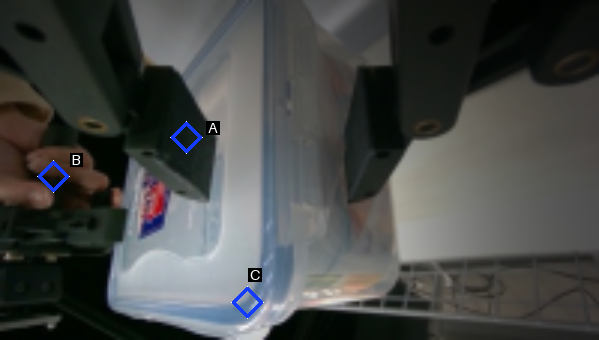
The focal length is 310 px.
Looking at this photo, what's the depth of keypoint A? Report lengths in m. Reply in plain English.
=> Close to 0.094 meters.
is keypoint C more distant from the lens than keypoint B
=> no
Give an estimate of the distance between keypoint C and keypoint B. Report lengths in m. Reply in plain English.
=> Looks like 0.226 meters.
